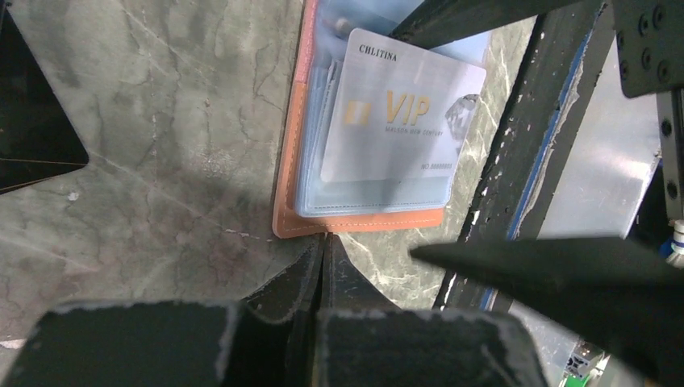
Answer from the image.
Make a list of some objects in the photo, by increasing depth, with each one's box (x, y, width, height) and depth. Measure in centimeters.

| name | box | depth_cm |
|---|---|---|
| orange card holder | [273, 0, 171, 239] | 13.9 |
| white VIP card | [321, 28, 165, 154] | 14.1 |

